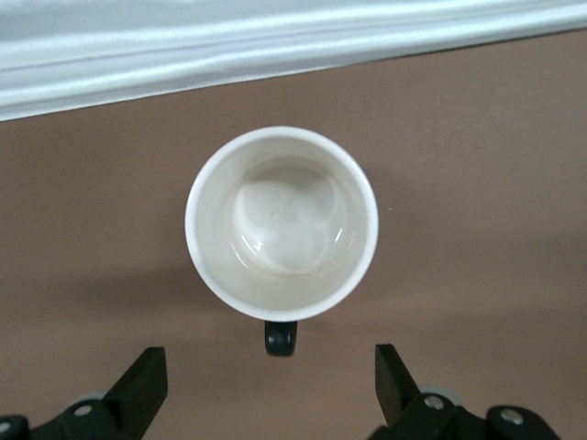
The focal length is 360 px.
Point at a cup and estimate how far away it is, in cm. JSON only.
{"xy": [282, 224], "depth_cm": 24.3}
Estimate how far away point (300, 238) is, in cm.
24.3
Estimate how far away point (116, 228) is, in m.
0.257
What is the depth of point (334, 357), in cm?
25.3
